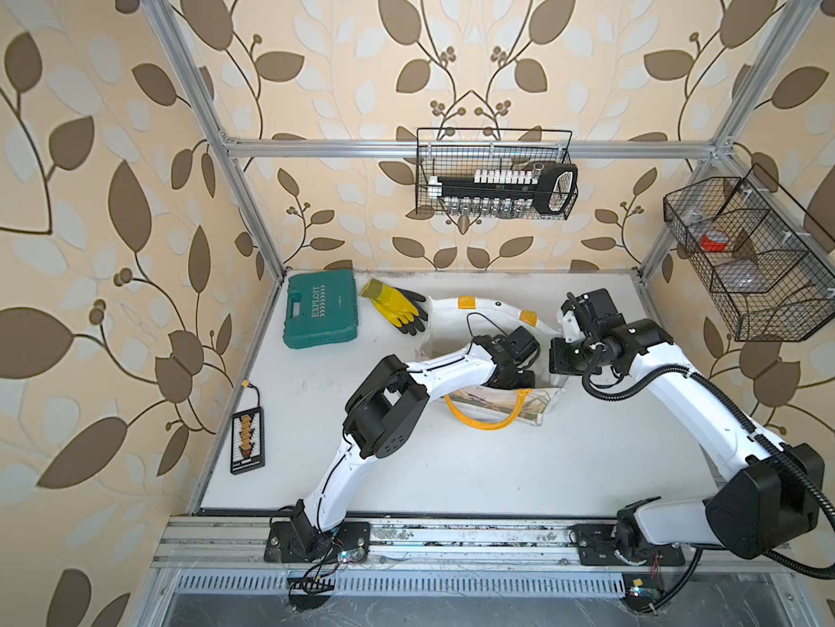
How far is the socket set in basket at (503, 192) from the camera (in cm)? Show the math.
True size ≈ 10.4 cm
Opposite edges: (503, 169), (503, 215)
Apparent size = 215 - 169 = 46 px
Focal length ≈ 380 px
Depth = focal length · true size / apparent size = 380 · 10.4 / 46 = 85.9 cm
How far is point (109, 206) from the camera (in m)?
0.64
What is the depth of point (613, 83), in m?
0.84
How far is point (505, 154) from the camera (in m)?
0.94
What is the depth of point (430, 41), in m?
0.78
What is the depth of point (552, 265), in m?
1.24
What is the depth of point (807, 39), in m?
0.74
